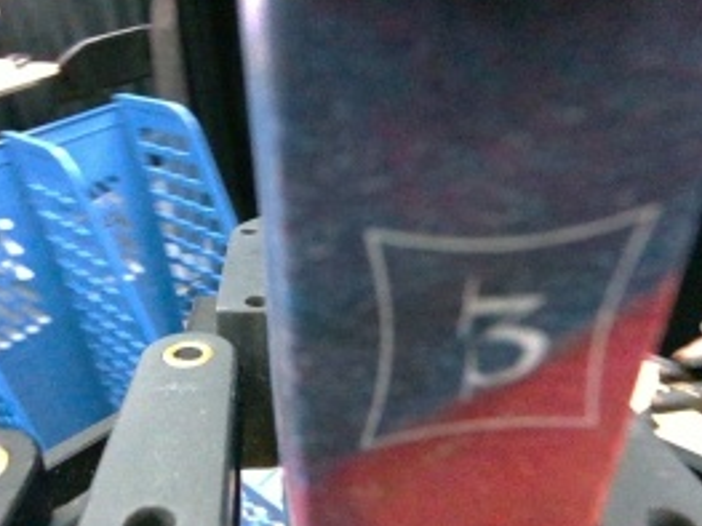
Depth-wise, the spot at pixel (x=100, y=54) exceeds the spot at pixel (x=196, y=33) by 0.31 m.
The spot at pixel (x=249, y=519) and the spot at pixel (x=230, y=30) differ in depth, and the closer of them is the spot at pixel (x=249, y=519).
From where the picture was taken, the spot at pixel (x=174, y=60) is about 1.38 m away.
